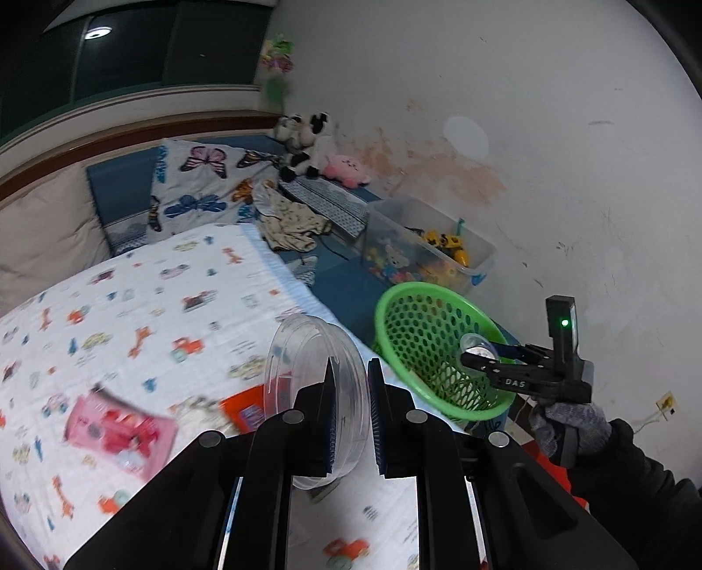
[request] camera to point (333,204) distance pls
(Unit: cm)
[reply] ~110.1 cm
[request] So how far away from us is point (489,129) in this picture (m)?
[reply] ~0.738 m
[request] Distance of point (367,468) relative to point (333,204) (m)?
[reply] ~1.042 m
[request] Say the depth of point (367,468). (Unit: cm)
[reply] ~23.7 cm
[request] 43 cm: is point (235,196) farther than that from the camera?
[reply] yes
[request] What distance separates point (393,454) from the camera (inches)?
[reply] ~2.6 in
